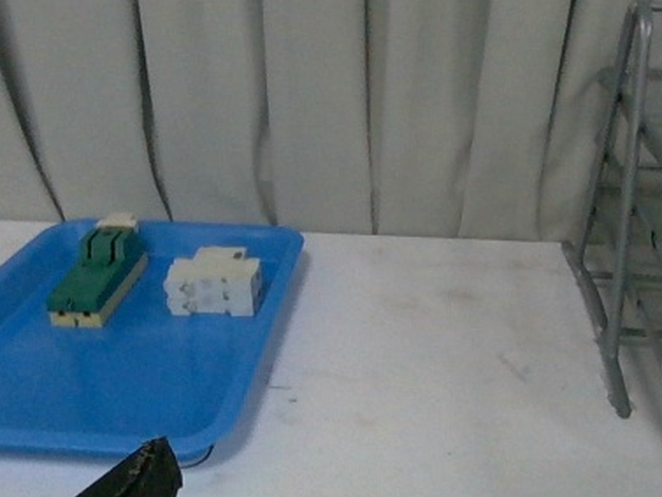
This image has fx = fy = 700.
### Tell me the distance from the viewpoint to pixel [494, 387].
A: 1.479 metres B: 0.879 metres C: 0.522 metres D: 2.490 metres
C

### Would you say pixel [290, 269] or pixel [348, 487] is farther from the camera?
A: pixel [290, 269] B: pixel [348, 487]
A

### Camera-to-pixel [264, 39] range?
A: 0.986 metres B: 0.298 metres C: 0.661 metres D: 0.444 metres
C

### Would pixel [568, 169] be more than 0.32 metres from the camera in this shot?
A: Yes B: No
A

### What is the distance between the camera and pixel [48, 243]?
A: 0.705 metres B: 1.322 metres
A

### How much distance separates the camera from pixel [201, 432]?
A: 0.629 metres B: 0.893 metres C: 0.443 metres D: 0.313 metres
C

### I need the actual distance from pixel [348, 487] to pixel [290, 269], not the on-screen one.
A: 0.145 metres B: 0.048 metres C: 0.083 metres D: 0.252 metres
D

